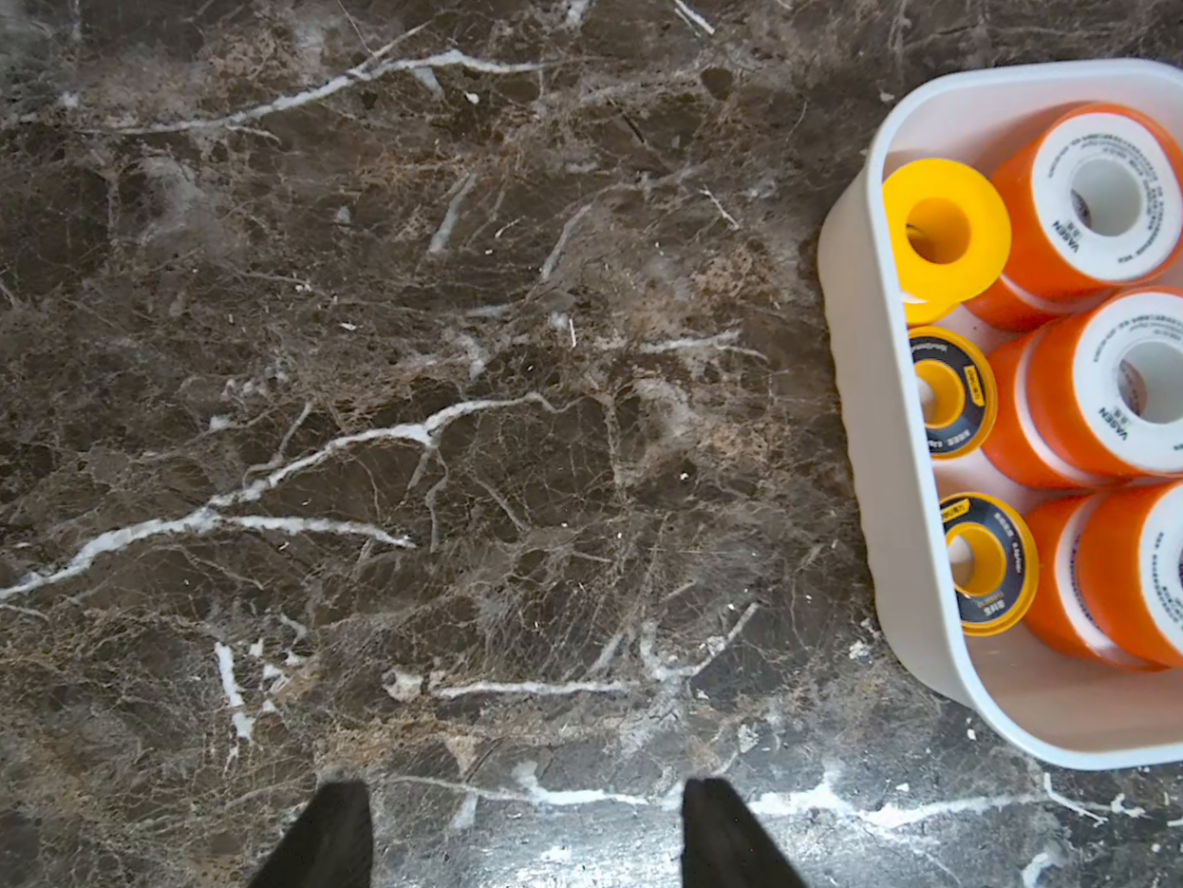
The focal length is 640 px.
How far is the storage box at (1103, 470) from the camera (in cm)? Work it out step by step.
Actual size ≈ 24.7 cm
Edge pixels: (1030, 65), (1157, 762)
Apparent size = √((1157 - 1030)² + (762 - 65)²) = 708 px
Distance from the camera = focal length × actual size / apparent size = 640 × 24.7 / 708 = 22.3 cm
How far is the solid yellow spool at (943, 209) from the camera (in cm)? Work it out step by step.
Actual size ≈ 5.7 cm
Edge pixels: (930, 158), (967, 298)
Apparent size = √((967 - 930)² + (298 - 158)²) = 145 px
Distance from the camera = focal length × actual size / apparent size = 640 × 5.7 / 145 = 25.2 cm
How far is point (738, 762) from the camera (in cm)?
27.7
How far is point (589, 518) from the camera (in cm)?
28.7
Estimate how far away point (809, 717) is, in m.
0.281
